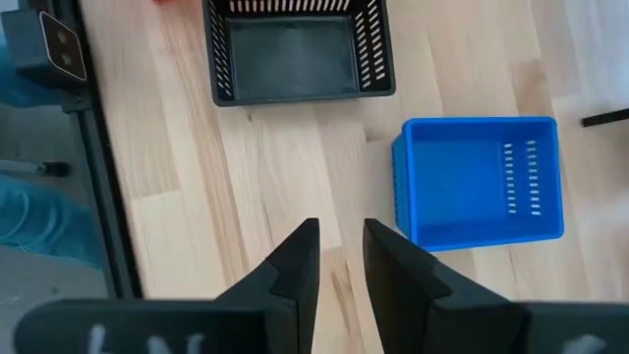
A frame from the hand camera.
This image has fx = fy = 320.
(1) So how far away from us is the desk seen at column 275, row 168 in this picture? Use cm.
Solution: 31.3 cm
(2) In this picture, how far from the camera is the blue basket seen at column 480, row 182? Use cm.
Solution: 35.2 cm
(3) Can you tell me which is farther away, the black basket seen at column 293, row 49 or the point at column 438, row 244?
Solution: the black basket seen at column 293, row 49
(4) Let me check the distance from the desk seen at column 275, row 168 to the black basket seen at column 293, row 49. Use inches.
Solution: 4.8 in
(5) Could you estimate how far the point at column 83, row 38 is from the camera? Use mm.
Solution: 283 mm
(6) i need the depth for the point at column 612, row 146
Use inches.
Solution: 15.3 in
